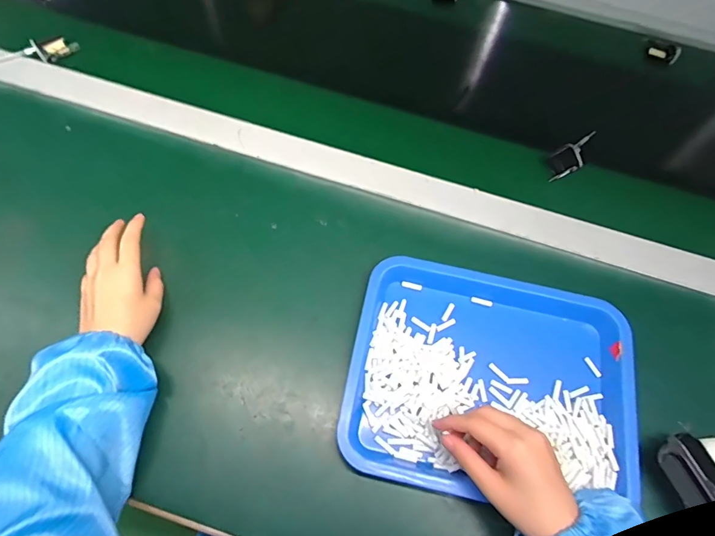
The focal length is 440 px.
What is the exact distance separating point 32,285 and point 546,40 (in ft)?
2.82

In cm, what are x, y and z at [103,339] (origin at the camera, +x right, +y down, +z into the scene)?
(-22.2, 6.2, 38.3)

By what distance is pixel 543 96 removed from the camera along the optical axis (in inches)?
32.28

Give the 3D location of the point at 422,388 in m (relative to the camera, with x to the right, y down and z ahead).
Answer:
(0.066, 0.123, 0.453)

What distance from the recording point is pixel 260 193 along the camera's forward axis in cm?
55.7

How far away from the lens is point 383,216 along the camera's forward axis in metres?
0.55

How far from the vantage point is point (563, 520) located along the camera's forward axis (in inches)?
13.99

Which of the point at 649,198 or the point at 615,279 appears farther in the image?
the point at 649,198

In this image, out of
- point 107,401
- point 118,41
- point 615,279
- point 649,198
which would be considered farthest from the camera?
point 118,41

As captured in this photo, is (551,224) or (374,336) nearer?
(374,336)

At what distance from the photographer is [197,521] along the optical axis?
0.41 metres

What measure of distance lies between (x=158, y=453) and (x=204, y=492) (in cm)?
5.8

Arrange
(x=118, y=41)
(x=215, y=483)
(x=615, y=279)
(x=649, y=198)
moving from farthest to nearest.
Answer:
(x=118, y=41)
(x=649, y=198)
(x=615, y=279)
(x=215, y=483)

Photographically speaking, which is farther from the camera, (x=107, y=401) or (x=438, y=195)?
(x=438, y=195)

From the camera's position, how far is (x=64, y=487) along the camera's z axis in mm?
312

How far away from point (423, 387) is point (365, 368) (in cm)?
6.3

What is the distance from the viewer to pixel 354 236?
54.5 centimetres

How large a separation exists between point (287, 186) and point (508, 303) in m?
0.30

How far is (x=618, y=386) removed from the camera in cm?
46.8

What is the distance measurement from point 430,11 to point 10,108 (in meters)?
0.68

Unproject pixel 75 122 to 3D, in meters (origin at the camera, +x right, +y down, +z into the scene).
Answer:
(-0.350, -0.180, 0.544)

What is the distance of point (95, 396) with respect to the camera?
1.215 ft

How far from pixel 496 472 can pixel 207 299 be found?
345mm
